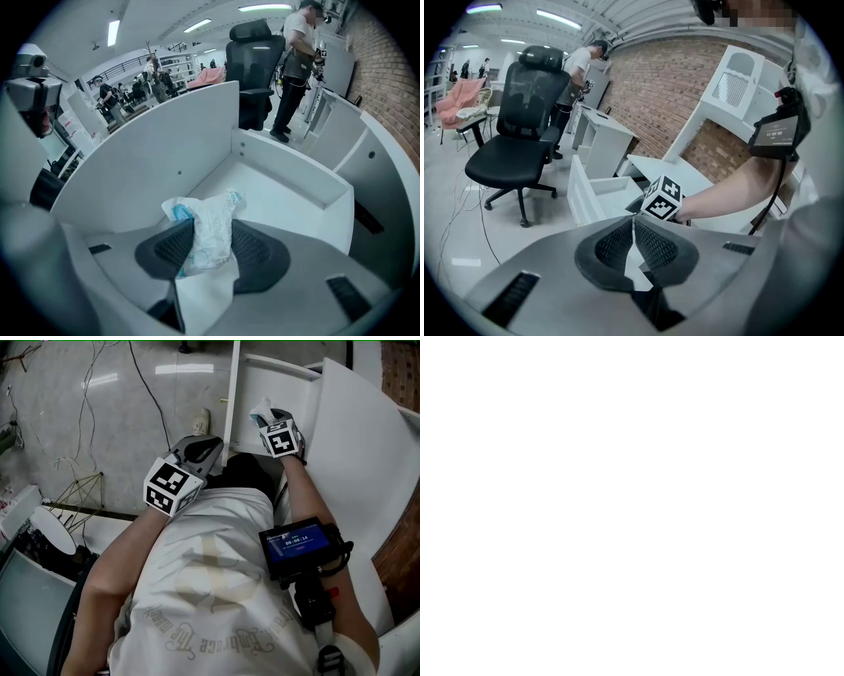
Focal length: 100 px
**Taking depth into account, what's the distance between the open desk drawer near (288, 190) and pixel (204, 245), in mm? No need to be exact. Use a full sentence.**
Taking depth into account, the open desk drawer near (288, 190) and pixel (204, 245) are 223 millimeters apart.

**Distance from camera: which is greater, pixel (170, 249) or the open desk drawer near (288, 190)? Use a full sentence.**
From the camera's viewpoint, the farther of pixel (170, 249) and the open desk drawer near (288, 190) is the open desk drawer near (288, 190).

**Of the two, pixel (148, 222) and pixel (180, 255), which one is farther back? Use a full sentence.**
Between pixel (148, 222) and pixel (180, 255), the greater distance from the camera belongs to pixel (148, 222).

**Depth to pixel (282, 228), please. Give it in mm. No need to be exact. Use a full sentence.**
The camera's distance to pixel (282, 228) comes out to 160 millimeters.

